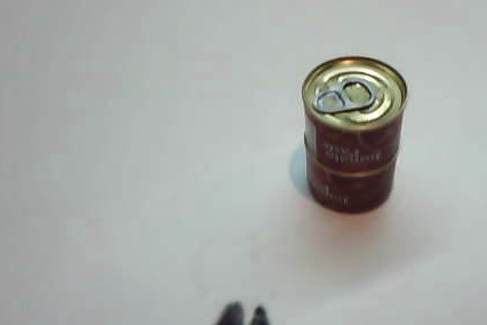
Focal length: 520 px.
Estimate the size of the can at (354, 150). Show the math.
True size ≈ 8.8 cm
Opposite edges: (354, 56), (354, 211)
Apparent size = 211 − 56 = 155 px
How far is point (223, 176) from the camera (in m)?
0.32
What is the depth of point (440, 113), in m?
0.35
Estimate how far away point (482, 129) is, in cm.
34.2
